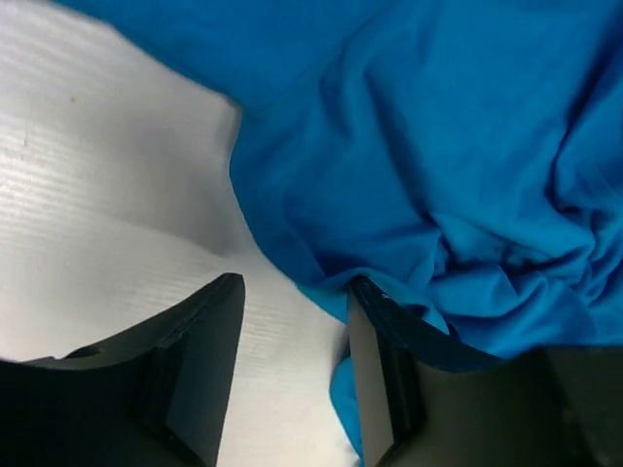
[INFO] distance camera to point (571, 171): 17.7 centimetres.
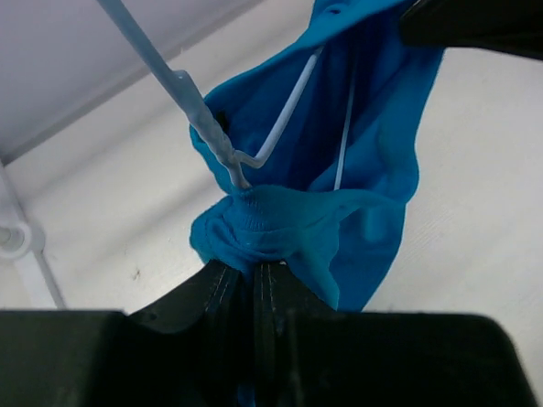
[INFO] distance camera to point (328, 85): 18.5 centimetres.
